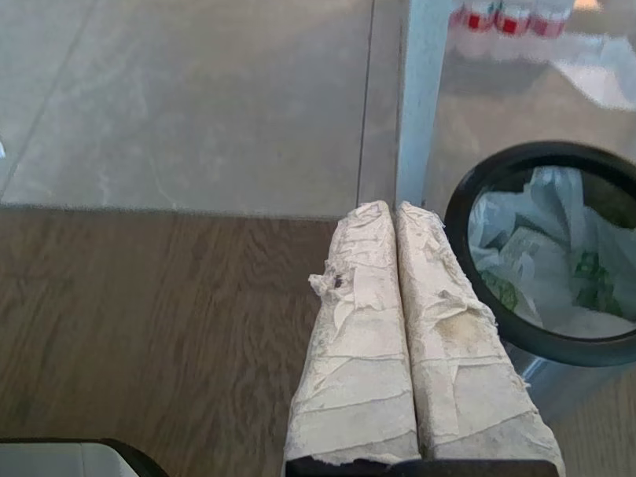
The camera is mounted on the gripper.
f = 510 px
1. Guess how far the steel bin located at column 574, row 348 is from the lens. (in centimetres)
37.5 centimeters
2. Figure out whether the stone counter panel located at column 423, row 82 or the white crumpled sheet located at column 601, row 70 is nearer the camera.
the stone counter panel
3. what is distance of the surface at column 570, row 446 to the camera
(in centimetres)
65.2 centimeters
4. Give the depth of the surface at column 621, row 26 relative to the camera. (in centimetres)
103.3 centimeters
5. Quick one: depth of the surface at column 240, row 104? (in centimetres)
98.8 centimeters
